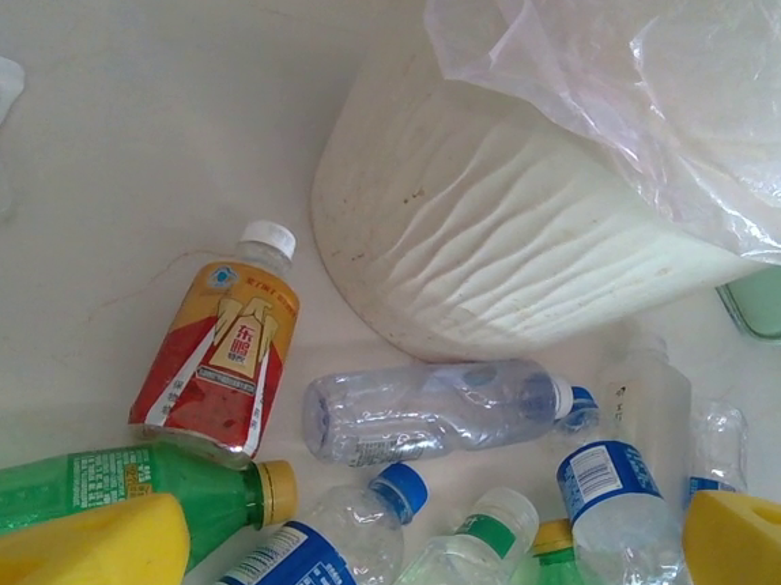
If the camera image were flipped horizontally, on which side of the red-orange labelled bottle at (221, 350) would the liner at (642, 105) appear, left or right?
left

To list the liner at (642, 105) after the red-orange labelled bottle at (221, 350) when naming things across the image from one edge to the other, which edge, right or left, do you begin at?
left

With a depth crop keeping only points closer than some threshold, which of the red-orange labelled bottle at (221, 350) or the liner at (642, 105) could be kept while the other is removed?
the liner

